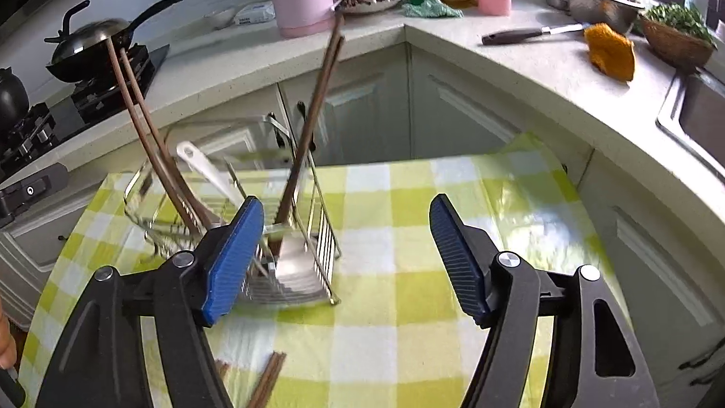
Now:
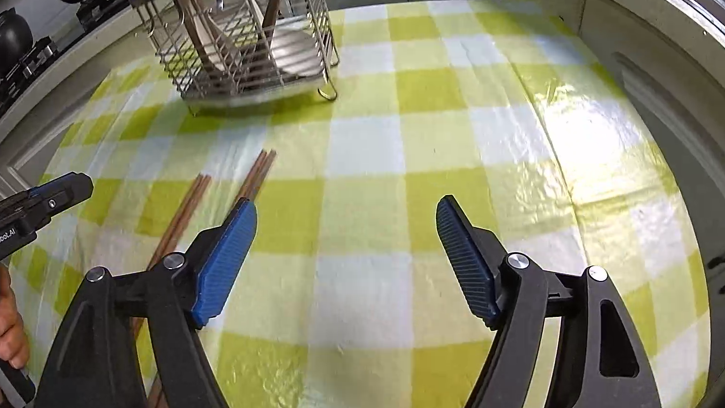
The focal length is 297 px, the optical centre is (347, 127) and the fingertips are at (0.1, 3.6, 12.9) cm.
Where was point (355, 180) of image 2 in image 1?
[355, 385]
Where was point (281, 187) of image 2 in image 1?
[292, 384]
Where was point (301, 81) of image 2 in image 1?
[304, 298]
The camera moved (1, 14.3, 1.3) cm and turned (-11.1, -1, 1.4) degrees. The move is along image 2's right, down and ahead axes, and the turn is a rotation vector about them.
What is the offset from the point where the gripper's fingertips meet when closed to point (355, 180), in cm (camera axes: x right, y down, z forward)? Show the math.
Same point in image 1: (355, 385)
Lens distortion: too large to triangulate
Depth by eye: about 20.7 cm
Right of the camera = (x - centre x) * depth / focal length = (355 - 347) * 20.7 / 297 = 0.6 cm
Down from the camera = (y - centre y) * depth / focal length = (180 - 127) * 20.7 / 297 = 3.7 cm
Offset = (right, down, depth) - fingertips = (0.6, 3.7, 20.7) - (0.1, 3.6, 12.9) = (0.5, 0.1, 7.8) cm
Between the fingers? no
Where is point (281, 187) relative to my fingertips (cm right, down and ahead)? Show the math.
Same point in image 1: (292, 384)
Lens distortion: too large to triangulate
Depth by eye: about 21.3 cm
Right of the camera: about -4.9 cm
Down from the camera: about 4.5 cm
Offset = (right, down, depth) - fingertips = (-4.9, 4.5, 21.3) - (0.1, 3.6, 12.9) = (-5.0, 0.9, 8.4) cm
Between the fingers? no
